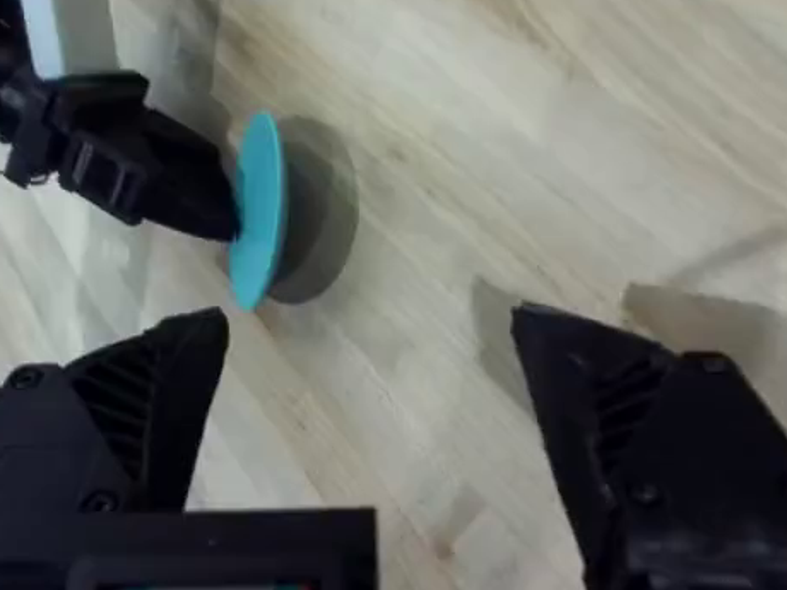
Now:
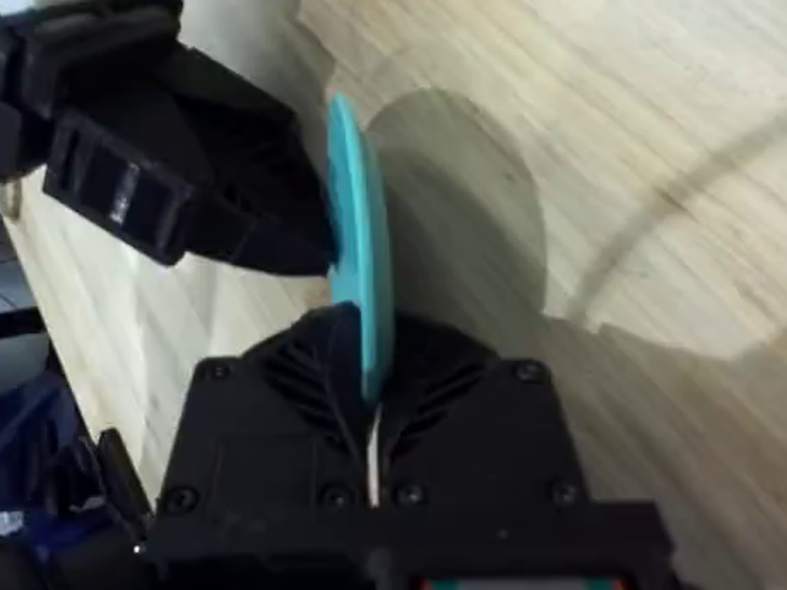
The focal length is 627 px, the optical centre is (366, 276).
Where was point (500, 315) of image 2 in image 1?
[327, 233]
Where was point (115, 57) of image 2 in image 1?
[102, 91]
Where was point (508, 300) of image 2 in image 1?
[330, 223]
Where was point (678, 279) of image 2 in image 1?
[402, 191]
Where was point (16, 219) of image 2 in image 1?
out of view
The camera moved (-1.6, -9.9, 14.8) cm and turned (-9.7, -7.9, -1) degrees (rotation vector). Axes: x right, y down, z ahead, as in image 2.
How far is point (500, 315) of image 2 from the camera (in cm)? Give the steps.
In image 1: (327, 233)
Lens distortion: small
With the camera's turn undone = (327, 233) rotated by (9.7, 7.9, 1) degrees = (416, 124)
Shift in y = 124 - 315 = -191 px
Pixels from centre = 124 - 276 = -152 px
Depth = (focal length × move down - pixels from centre × move ahead) / shift = (627 × (-9.9) - (-152) × 14.8) / (-191) = (-6207.3 - (-2249.6)) / (-191) = -3957.7 / (-191) = 20.7 cm
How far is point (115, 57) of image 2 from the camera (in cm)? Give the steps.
In image 1: (102, 91)
Lens distortion: small
With the camera's turn undone = (102, 91) rotated by (9.7, 7.9, 1) degrees = (189, -24)
Shift in y = -24 - 57 = -81 px
Pixels from centre = -24 - 276 = -300 px
Depth = (focal length × move down - pixels from centre × move ahead) / shift = (627 × (-9.9) - (-300) × 14.8) / (-81) = (-6207.3 - (-4440)) / (-81) = -1767.3 / (-81) = 21.8 cm
